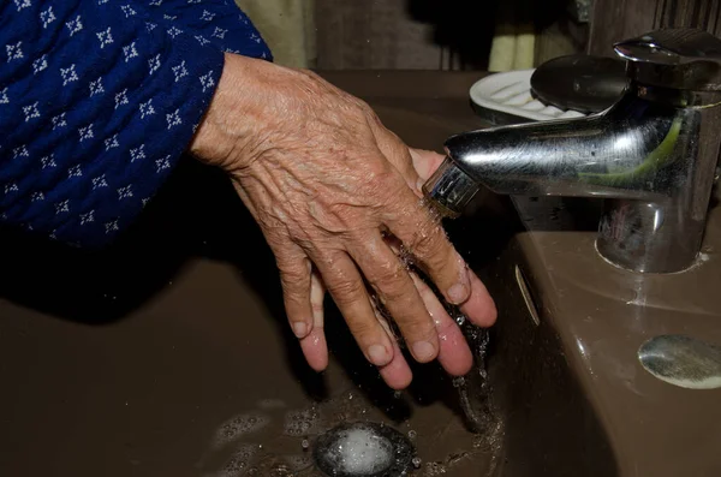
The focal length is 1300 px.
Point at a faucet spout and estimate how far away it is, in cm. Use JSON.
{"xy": [576, 155], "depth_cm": 71.2}
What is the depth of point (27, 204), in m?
0.713
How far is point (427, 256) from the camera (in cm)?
77.0
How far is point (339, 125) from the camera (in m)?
0.761
